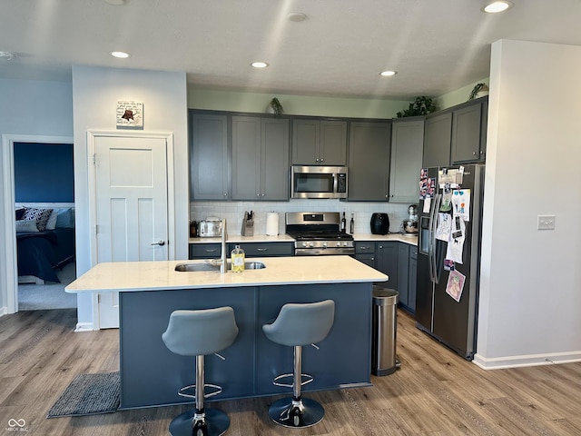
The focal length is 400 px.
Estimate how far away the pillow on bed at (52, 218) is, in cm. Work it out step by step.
Edge pixels: (53, 209), (50, 230)
Physical span ≈ 38.4 cm
Apparent span = sqrt((53 - 50)^2 + (230 - 209)^2) = 21 px
Depth = focal length * physical span / apparent span = 400 * 38.4 / 21 = 731.4 cm
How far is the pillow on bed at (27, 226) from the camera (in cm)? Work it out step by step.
Edge pixels: (15, 226), (37, 225)
Physical span ≈ 37.1 cm
Apparent span = sqrt((37 - 15)^2 + (226 - 225)^2) = 22 px
Depth = focal length * physical span / apparent span = 400 * 37.1 / 22 = 674.5 cm
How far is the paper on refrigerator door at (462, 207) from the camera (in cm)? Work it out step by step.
Edge pixels: (466, 188), (465, 221)
Physical span ≈ 27.9 cm
Apparent span = sqrt((466 - 465)^2 + (221 - 188)^2) = 33 px
Depth = focal length * physical span / apparent span = 400 * 27.9 / 33 = 338.2 cm
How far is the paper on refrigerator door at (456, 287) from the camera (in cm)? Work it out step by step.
Edge pixels: (458, 271), (452, 298)
Physical span ≈ 25.0 cm
Apparent span = sqrt((458 - 452)^2 + (298 - 271)^2) = 28 px
Depth = focal length * physical span / apparent span = 400 * 25.0 / 28 = 357.1 cm
